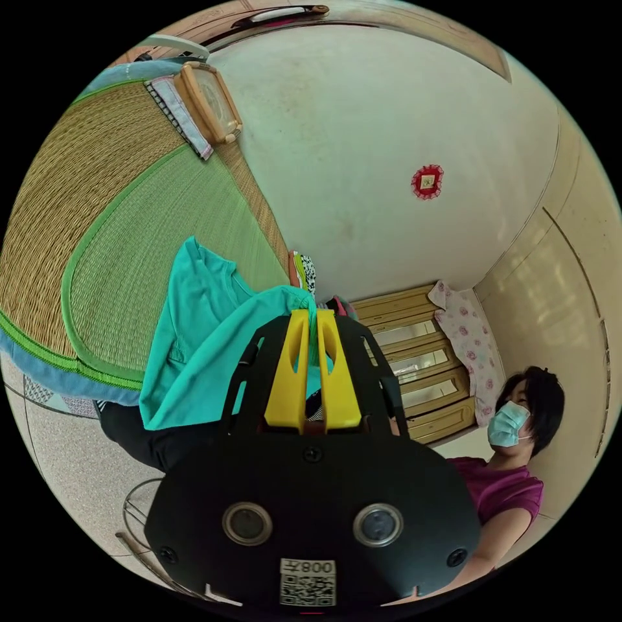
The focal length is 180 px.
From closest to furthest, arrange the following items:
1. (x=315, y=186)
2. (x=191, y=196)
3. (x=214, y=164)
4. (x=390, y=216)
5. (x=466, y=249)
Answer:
1. (x=191, y=196)
2. (x=214, y=164)
3. (x=315, y=186)
4. (x=390, y=216)
5. (x=466, y=249)

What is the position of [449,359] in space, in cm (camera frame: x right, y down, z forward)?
(171.7, 55.7, 185.9)

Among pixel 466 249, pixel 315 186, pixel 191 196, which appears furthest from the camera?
pixel 466 249

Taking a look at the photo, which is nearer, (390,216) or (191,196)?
(191,196)

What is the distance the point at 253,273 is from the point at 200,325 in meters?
0.445

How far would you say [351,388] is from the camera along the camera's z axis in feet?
0.237

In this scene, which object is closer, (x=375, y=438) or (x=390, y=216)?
(x=375, y=438)

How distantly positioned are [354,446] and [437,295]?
2.679m

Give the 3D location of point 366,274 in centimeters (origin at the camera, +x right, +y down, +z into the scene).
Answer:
(60.1, -45.8, 194.7)

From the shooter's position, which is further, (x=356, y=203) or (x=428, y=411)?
(x=428, y=411)

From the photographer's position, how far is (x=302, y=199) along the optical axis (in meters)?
1.075

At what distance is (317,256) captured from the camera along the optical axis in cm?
161.6

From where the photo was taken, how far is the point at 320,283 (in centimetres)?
200.3

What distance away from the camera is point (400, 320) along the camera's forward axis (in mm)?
2192

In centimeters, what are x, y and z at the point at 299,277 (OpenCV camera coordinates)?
(-9.5, -27.8, 131.6)

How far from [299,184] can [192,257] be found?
3.097 ft

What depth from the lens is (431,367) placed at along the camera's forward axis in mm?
1903

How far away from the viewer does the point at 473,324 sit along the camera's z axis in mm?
1850

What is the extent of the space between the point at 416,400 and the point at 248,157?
267.1 cm

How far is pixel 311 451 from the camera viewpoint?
49 mm

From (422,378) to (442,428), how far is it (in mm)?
682

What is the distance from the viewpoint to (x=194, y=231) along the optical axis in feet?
1.287

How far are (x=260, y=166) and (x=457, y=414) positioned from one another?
2955 mm
